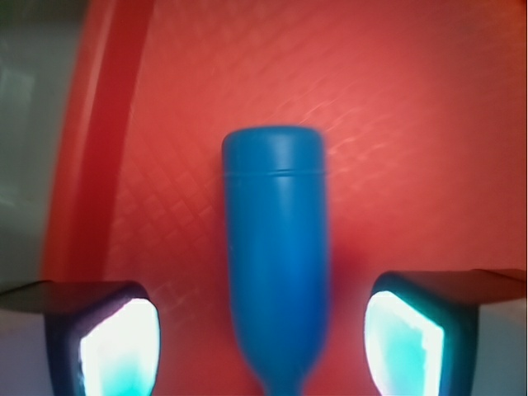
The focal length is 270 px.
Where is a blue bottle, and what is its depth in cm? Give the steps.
Pixel: (276, 248)
Endpoints: (228, 263), (328, 259)
Size in the image = √((328 − 228)² + (263 − 259)²) = 100 px
True size ≈ 3.5 cm
Depth = focal length × true size ÷ size in the image = 270 × 3.5 ÷ 100 = 9.4 cm
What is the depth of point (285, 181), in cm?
8.6
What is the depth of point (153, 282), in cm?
11.7
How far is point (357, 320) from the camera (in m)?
0.116
